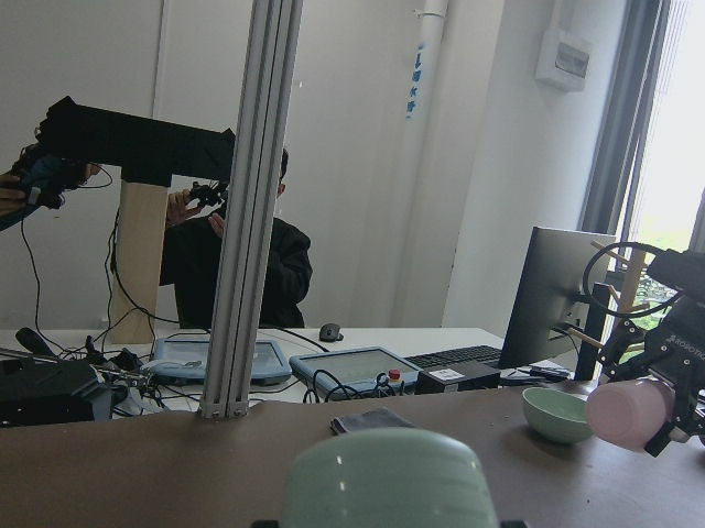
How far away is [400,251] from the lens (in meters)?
2.859

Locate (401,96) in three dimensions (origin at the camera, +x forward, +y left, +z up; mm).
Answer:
(2854, -270, 952)

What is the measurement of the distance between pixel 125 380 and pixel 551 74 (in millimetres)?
2444

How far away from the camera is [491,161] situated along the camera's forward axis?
2566 millimetres

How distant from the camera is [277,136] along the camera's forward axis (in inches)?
27.51

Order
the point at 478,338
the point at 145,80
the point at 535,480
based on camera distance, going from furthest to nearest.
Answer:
the point at 145,80 > the point at 478,338 > the point at 535,480

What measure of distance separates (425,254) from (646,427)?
224.3 cm

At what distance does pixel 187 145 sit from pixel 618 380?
1059mm

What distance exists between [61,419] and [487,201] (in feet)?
7.402

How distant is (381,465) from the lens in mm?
129

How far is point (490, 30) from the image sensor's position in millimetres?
2431

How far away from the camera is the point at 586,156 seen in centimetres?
298.1

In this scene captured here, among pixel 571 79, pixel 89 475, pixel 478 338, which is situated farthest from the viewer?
pixel 571 79

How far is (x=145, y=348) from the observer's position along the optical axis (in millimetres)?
1247

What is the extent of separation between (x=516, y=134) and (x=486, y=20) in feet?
1.863

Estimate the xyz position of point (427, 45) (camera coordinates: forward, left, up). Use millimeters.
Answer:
(2656, -388, 1150)

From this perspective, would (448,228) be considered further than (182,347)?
Yes

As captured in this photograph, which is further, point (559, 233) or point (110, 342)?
point (110, 342)

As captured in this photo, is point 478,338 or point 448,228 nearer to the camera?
point 478,338

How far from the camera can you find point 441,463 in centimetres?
13.3

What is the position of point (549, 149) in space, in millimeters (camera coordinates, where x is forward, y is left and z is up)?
(2786, -1066, 642)

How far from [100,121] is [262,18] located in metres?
0.668

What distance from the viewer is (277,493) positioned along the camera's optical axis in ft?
1.993
